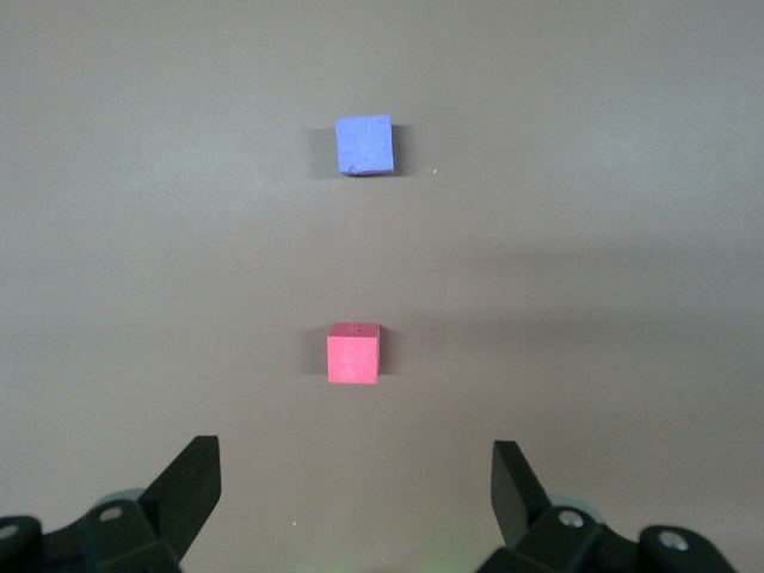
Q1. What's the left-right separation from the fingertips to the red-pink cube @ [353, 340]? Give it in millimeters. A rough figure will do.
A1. 28 left

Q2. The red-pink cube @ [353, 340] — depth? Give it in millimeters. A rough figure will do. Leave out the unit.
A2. 554

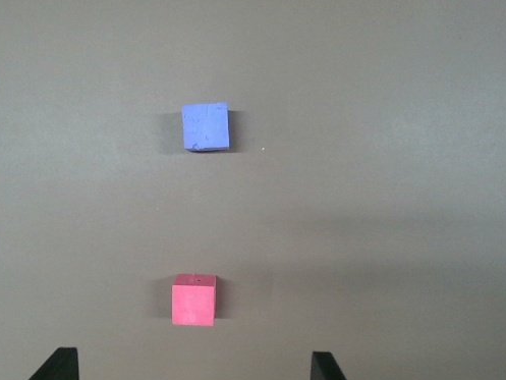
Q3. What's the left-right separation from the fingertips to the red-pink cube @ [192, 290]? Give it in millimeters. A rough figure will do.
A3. 29 left

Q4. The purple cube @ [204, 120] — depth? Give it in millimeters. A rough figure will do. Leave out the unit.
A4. 530

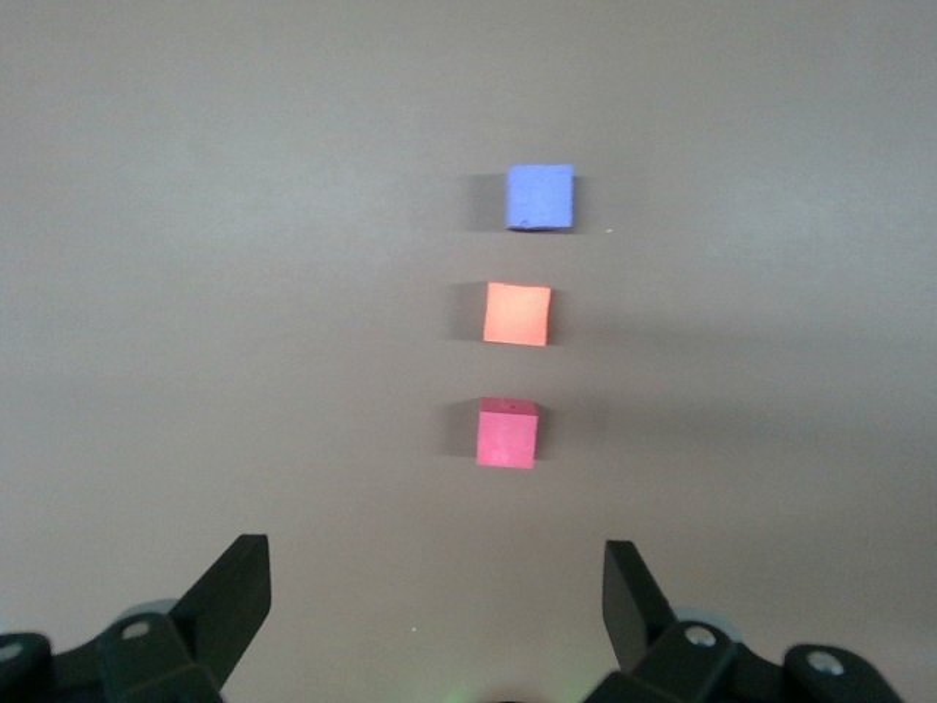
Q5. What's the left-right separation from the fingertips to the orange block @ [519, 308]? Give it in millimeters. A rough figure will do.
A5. 56 right

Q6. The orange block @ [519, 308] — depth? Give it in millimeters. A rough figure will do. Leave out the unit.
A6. 575

